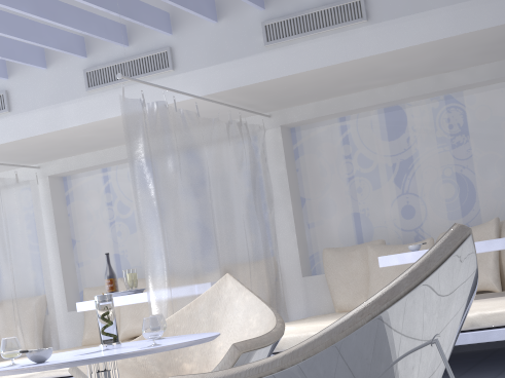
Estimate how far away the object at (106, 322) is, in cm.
310.9
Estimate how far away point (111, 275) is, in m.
6.42
